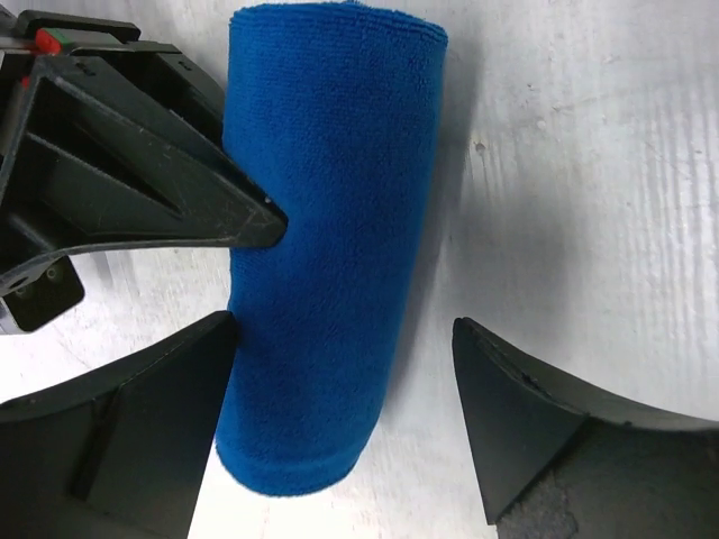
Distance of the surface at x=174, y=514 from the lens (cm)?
10.3 centimetres
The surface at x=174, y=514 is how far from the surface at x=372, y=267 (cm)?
8.5 centimetres
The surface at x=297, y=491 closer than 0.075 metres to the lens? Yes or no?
no
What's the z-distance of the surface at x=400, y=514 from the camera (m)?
0.216 metres
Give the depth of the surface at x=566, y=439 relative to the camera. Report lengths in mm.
67 millimetres
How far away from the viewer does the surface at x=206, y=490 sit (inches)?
10.8 inches
